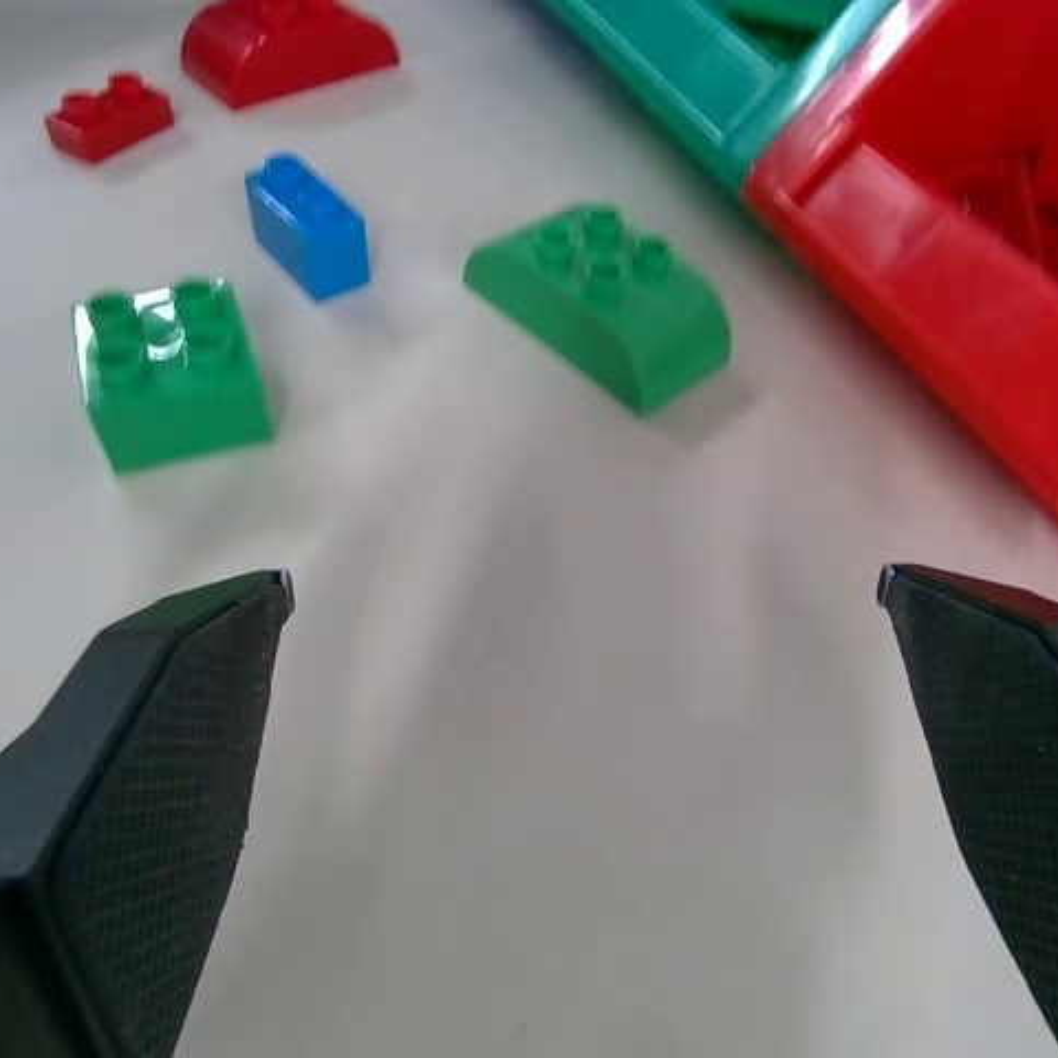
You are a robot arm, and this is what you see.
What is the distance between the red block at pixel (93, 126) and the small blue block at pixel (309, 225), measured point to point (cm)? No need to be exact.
~9 cm
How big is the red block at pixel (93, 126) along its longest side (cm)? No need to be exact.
~3 cm
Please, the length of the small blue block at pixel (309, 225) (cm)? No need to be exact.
~4 cm
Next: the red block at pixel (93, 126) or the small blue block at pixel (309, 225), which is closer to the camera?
the small blue block
